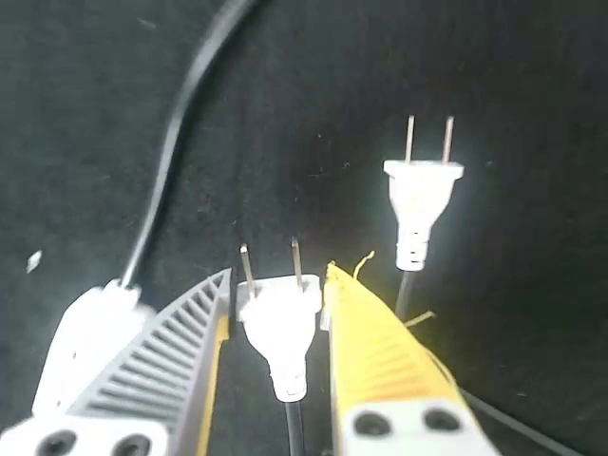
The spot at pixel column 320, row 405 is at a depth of 16.7 cm.
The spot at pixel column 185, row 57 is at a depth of 12.9 cm.
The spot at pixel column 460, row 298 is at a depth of 15.2 cm.
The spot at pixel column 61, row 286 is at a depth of 15.2 cm.
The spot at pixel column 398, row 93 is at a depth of 13.0 cm.
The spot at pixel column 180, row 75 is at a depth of 13.1 cm.
